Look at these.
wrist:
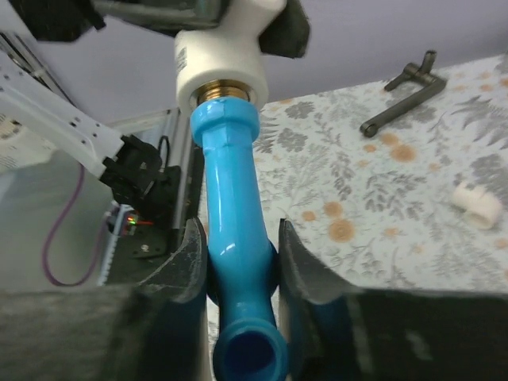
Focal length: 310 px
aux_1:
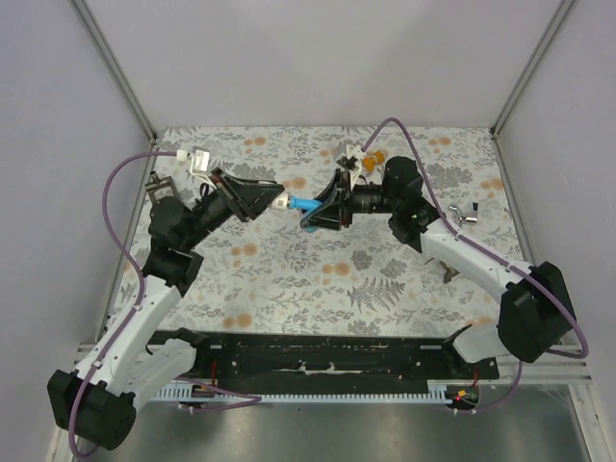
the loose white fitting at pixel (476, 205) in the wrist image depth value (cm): 39.9
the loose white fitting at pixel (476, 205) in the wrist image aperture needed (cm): 4.3
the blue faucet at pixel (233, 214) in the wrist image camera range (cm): 10.6
